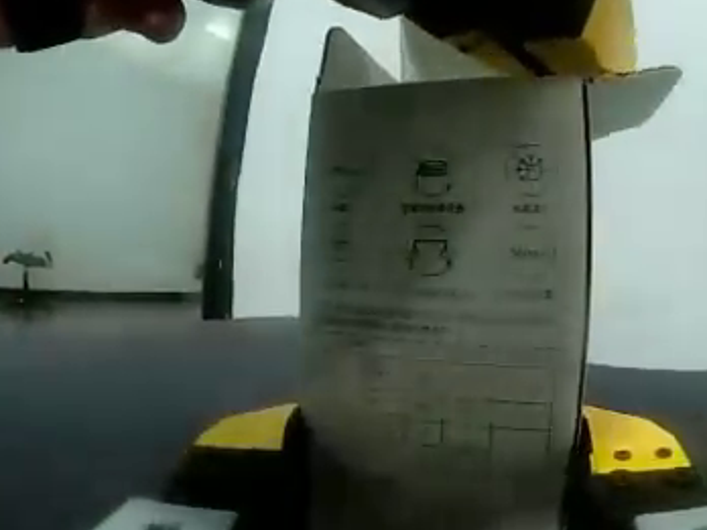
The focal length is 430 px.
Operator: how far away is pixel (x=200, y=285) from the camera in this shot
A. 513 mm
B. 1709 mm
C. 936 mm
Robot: C. 936 mm
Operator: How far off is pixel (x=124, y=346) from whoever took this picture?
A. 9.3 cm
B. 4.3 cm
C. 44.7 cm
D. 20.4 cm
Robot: C. 44.7 cm
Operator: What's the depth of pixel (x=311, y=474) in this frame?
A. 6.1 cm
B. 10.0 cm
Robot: B. 10.0 cm
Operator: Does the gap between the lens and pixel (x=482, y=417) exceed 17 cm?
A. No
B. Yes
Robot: A. No
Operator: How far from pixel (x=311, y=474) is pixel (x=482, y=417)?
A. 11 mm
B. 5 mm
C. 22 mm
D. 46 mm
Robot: D. 46 mm
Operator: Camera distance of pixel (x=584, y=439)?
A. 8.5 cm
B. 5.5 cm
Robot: A. 8.5 cm
